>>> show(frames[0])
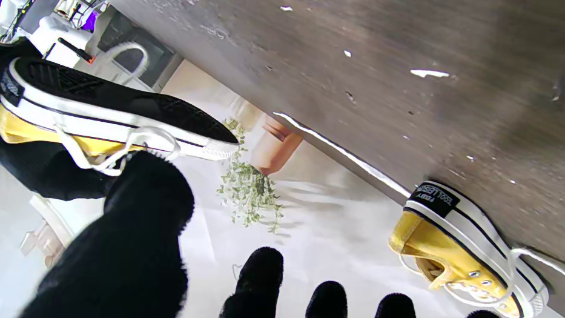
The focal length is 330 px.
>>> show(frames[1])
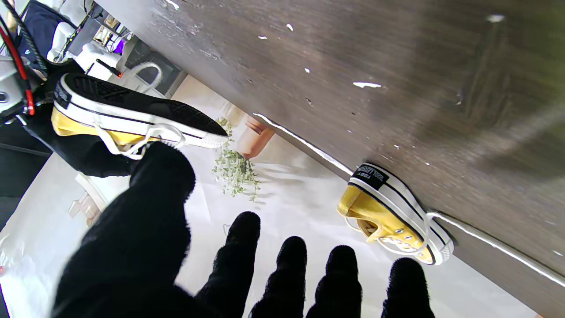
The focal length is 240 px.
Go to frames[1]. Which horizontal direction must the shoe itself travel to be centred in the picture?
left
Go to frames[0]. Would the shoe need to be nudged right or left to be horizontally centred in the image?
left
